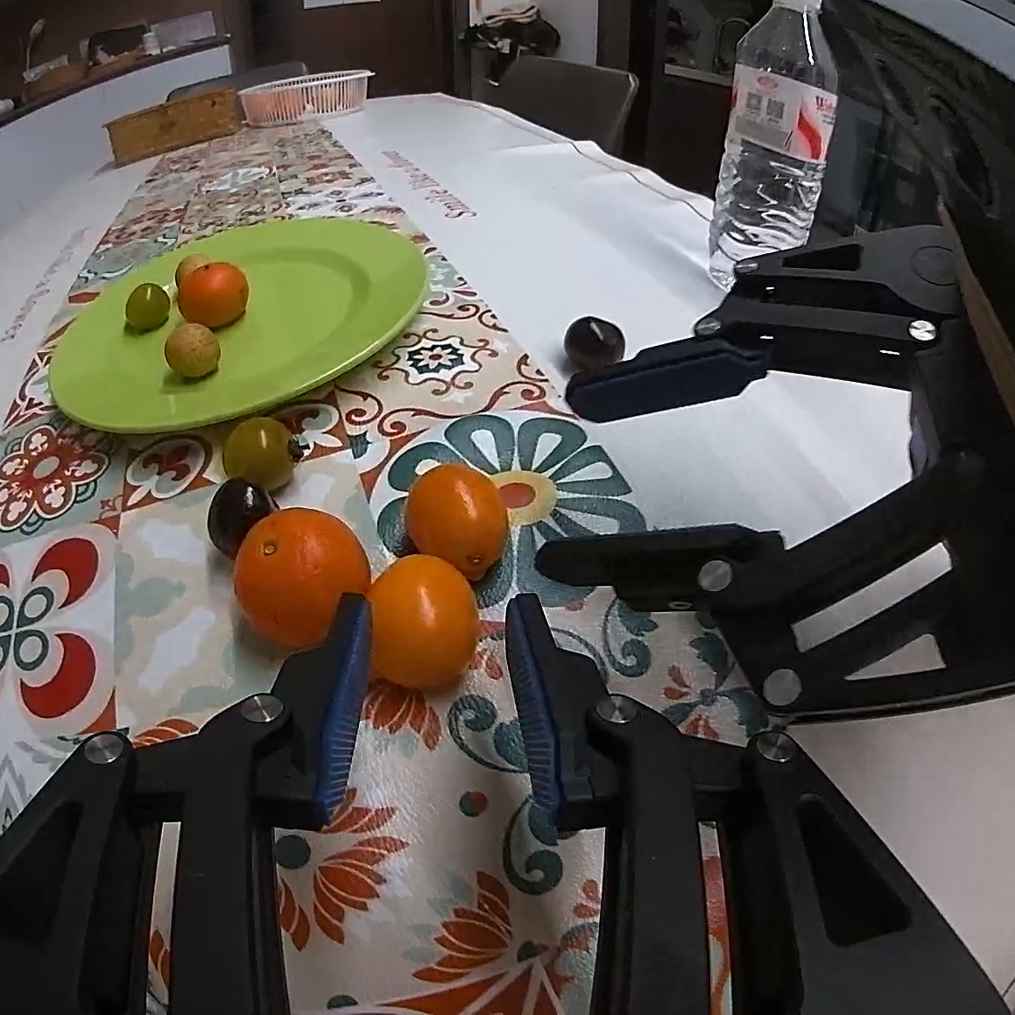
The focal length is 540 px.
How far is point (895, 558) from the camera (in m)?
0.07
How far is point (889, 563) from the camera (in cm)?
7.3
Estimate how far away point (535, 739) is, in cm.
8.0
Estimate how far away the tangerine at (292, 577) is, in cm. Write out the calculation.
Physical size ≈ 3.8 cm
Edges: (249, 623), (344, 522)
Apparent size = √((344 - 249)² + (623 - 522)²) = 139 px
Depth = focal length × physical size / apparent size = 540 × 3.8 / 139 = 14.8 cm
